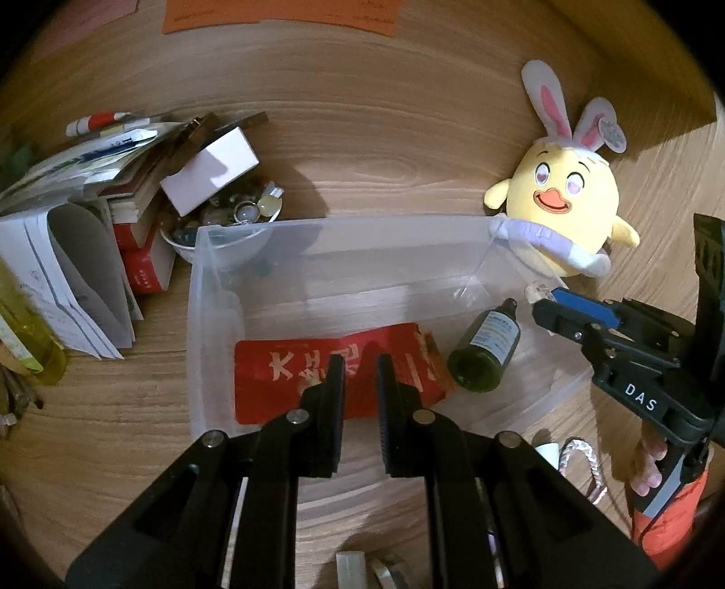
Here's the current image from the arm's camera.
From the viewpoint, the point at (x=422, y=219) is farther than the red packet at (x=290, y=376) by approximately 47mm.
The distance between the camera and the point at (x=143, y=244) comes out to 158mm.
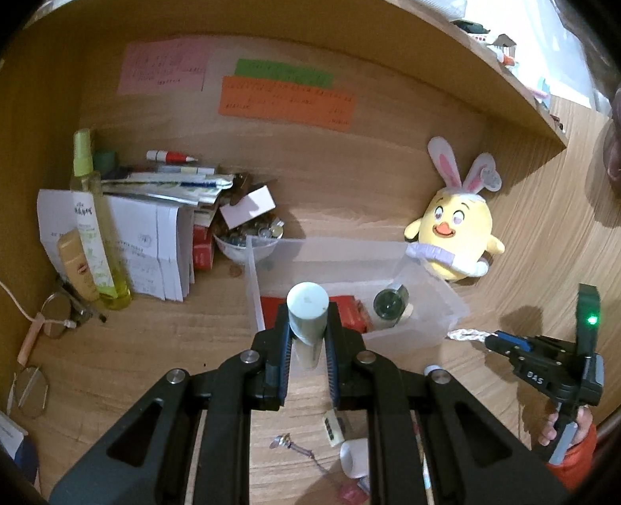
The distance between the camera and the red packet at (x=349, y=310) comes out to 291mm.
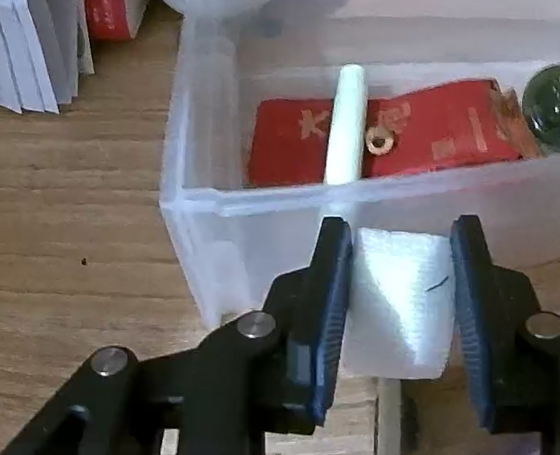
The distance between the camera and the white tape roll at (x=401, y=312) comes out to 113mm.
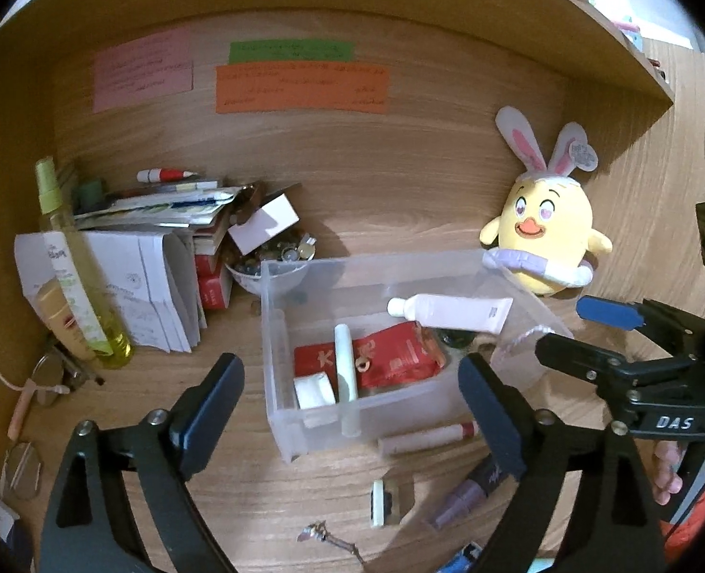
The distance between the camera and the small white case at (x=380, y=502) comes out to 150mm.
